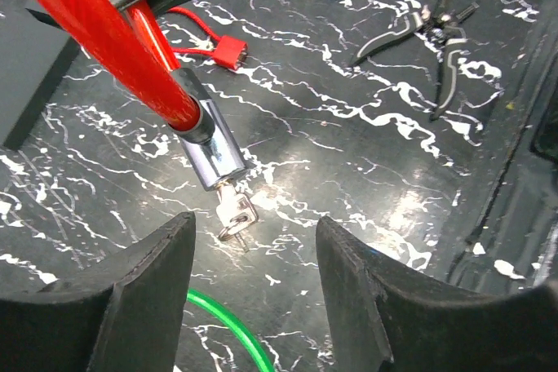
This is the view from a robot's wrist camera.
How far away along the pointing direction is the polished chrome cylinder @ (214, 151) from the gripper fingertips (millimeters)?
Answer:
29 mm.
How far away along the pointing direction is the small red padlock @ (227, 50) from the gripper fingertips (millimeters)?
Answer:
302 mm.
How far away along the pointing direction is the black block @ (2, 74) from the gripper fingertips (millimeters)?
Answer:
288 mm.
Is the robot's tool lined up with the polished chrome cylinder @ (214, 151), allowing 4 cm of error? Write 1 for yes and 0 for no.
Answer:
1
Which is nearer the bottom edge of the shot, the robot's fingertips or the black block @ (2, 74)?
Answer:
The robot's fingertips.
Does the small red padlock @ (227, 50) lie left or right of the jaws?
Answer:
Left.
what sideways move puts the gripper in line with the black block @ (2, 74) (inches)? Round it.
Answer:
12 in to the left.
